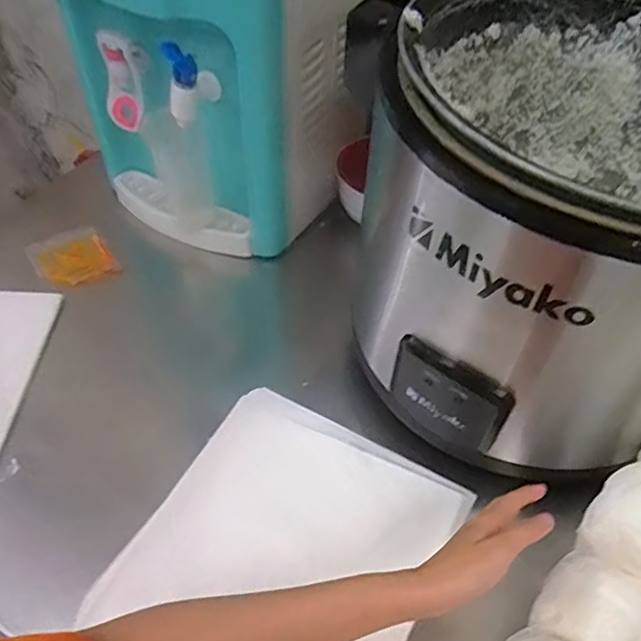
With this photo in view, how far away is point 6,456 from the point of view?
1.854 ft

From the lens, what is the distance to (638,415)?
1.558 feet

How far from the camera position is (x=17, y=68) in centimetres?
124.4

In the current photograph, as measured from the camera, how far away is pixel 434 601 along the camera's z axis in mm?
353

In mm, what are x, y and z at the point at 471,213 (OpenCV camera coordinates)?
(126, -82, 507)

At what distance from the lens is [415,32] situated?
1.621 ft

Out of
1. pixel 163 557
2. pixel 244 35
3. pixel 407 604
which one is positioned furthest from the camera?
pixel 244 35

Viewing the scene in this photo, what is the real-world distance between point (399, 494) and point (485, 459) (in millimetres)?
90

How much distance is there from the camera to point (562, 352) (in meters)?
0.508

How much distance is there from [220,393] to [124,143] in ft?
1.105

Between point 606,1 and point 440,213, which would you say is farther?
point 606,1

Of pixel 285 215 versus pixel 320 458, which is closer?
pixel 320 458

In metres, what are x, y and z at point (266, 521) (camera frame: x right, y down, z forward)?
(-0.050, 0.193, 0.528)

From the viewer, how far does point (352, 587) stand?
1.182ft

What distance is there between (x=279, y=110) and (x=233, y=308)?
0.249 m

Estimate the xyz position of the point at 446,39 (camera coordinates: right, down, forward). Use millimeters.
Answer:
(111, -233, 563)

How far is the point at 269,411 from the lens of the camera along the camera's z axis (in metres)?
0.598

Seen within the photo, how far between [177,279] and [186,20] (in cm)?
27.8

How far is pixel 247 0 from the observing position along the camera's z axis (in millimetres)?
599

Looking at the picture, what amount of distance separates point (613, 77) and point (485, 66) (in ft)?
0.424

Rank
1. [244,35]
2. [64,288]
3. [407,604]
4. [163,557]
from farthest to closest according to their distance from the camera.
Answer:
[64,288] > [244,35] > [163,557] > [407,604]

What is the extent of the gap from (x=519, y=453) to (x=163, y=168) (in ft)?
1.748

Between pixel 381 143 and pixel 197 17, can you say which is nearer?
pixel 381 143
